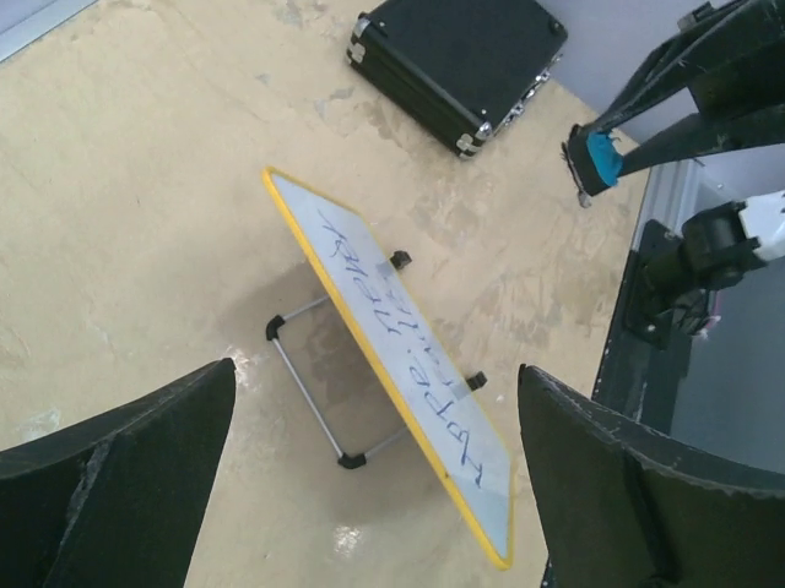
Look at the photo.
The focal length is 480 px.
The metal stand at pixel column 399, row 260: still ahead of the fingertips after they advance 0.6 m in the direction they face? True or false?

false

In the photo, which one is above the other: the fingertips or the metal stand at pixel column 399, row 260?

the metal stand at pixel column 399, row 260

